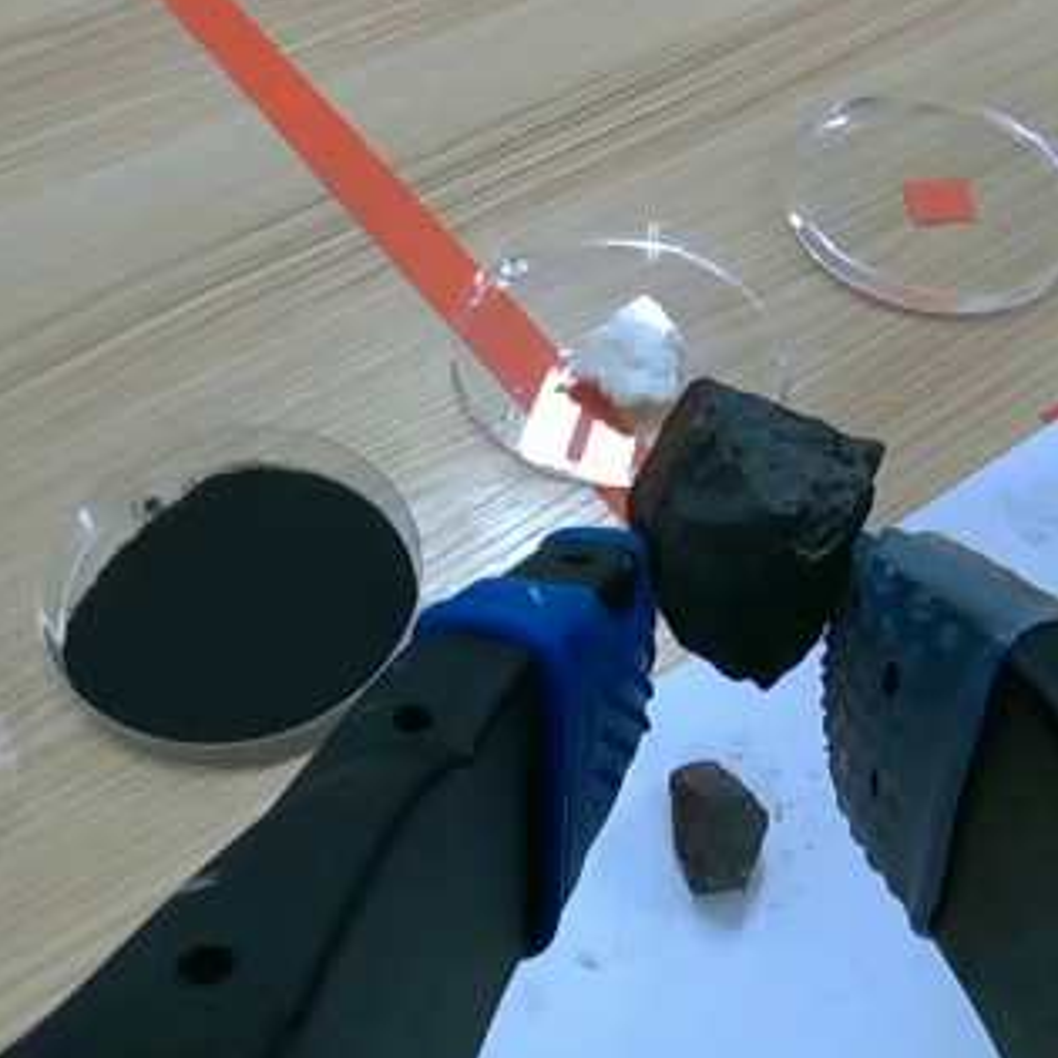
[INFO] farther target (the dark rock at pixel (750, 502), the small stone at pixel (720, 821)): small stone
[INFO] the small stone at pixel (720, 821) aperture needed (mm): 19
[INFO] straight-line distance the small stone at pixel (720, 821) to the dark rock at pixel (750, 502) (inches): 6
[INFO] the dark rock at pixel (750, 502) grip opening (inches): 1
